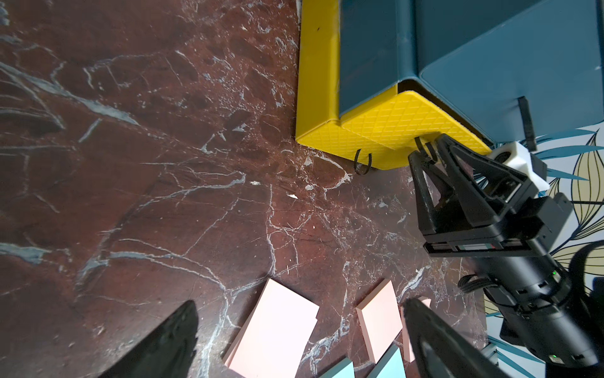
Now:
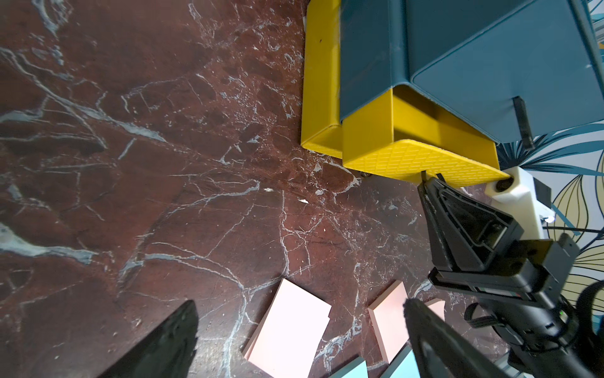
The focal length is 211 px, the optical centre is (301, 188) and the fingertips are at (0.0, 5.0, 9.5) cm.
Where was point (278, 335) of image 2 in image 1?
[262, 339]
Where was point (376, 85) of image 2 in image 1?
[381, 79]
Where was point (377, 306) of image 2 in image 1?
[365, 305]
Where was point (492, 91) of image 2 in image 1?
[497, 90]
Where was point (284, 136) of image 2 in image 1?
[274, 126]
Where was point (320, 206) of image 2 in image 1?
[310, 202]
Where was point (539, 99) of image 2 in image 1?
[543, 100]
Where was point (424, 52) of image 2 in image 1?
[434, 46]
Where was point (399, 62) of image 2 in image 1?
[406, 55]
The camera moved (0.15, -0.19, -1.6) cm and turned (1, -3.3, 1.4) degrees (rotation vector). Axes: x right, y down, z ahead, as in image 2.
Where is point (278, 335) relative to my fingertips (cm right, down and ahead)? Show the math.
In image 1: (262, 339)
Lens distortion: small
With the camera's turn undone = (262, 339) rotated by (-1, 3.3, -1.4) degrees = (278, 344)
Parallax in y = 344 - 335 = 9 px, too small to triangulate
Depth: about 22.4 cm
Right of the camera: about -2.4 cm
Down from the camera: about 14.6 cm
From the fingertips = (right, down, depth) - fingertips = (-2.4, 14.6, 22.4) - (0.0, 5.0, 9.5) = (-2.4, 9.6, 12.9) cm
Between the fingers? no
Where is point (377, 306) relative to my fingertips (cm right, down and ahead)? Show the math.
In image 1: (365, 305)
Lens distortion: small
With the camera's turn undone = (365, 305) rotated by (-1, 3.3, -1.4) degrees = (382, 310)
Parallax in x = 382 - 377 = 5 px, too small to triangulate
Depth: about 30.4 cm
Right of the camera: about 10.9 cm
Down from the camera: about 15.9 cm
From the fingertips = (right, down, depth) - fingertips = (10.9, 15.9, 30.4) - (0.0, 5.0, 9.5) = (10.9, 10.9, 20.9) cm
Between the fingers? no
